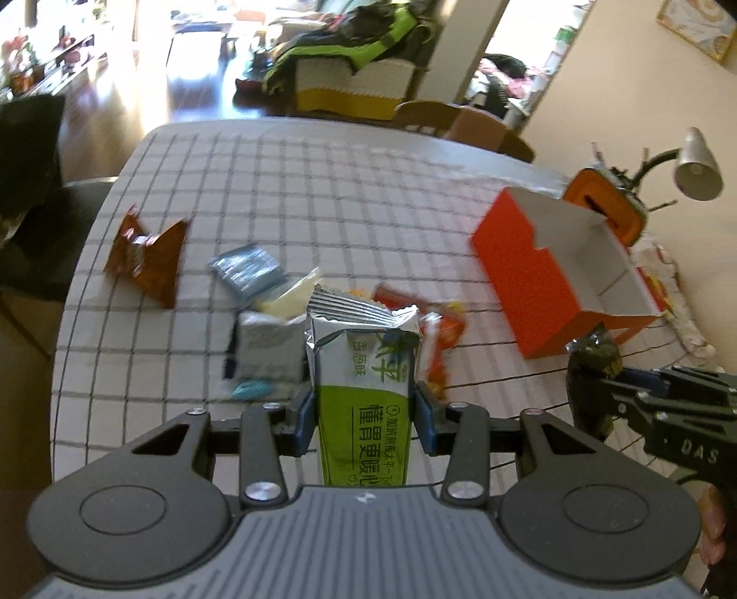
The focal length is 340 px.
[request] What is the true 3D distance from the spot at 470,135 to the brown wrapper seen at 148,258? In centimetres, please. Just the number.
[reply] 88.6
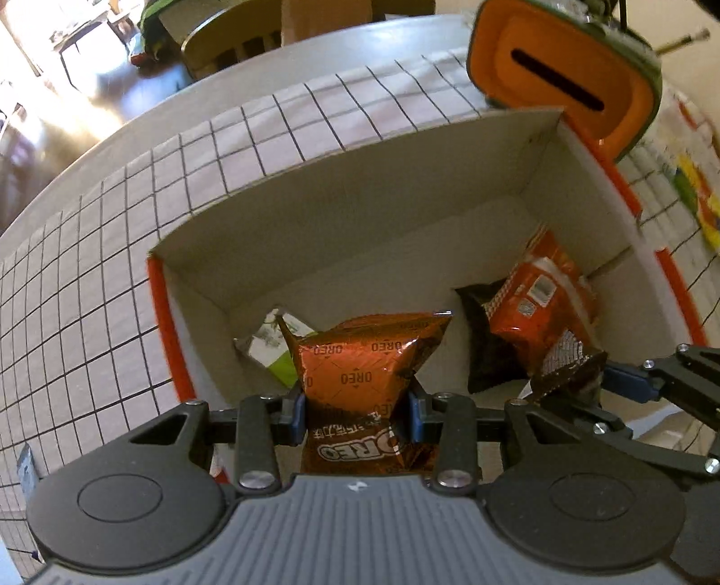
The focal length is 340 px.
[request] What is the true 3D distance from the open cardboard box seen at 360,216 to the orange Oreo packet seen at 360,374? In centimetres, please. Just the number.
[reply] 12.6
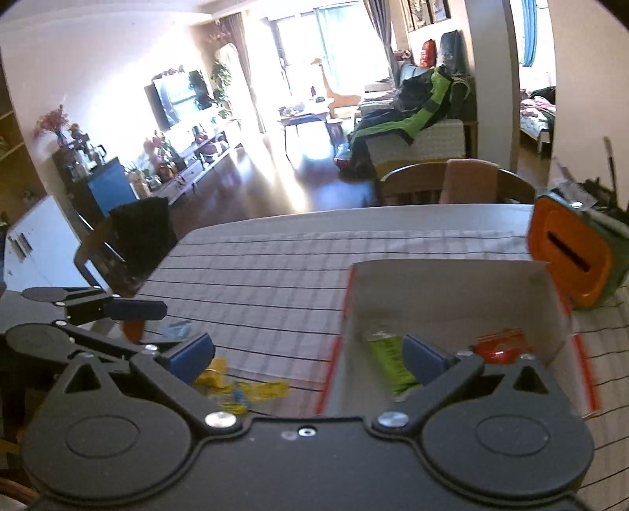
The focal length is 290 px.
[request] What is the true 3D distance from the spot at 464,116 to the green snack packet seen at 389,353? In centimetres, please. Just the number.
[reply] 198.0
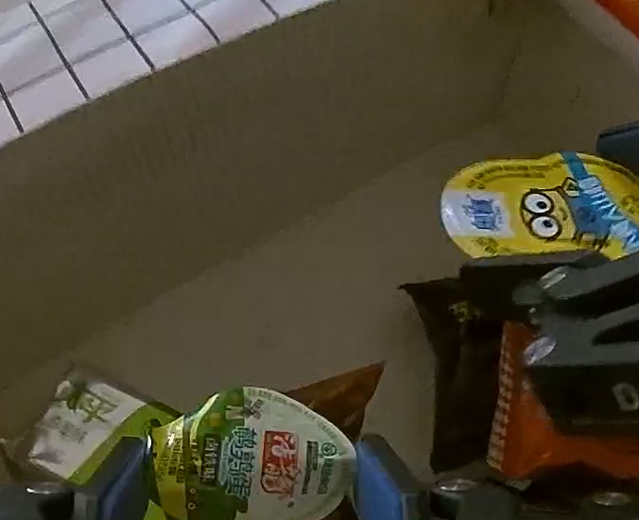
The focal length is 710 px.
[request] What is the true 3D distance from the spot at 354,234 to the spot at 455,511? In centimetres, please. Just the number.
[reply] 21.1
